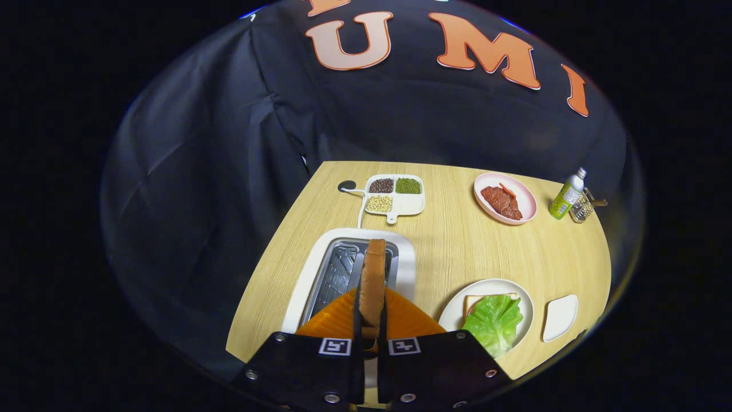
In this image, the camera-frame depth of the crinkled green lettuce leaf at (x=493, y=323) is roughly 216 mm.
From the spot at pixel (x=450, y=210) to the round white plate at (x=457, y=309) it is 275 mm.
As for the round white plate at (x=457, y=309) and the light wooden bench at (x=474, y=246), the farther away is the light wooden bench.
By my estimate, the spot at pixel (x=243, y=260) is 735 mm from the camera.
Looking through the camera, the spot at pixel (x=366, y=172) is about 592 mm away.
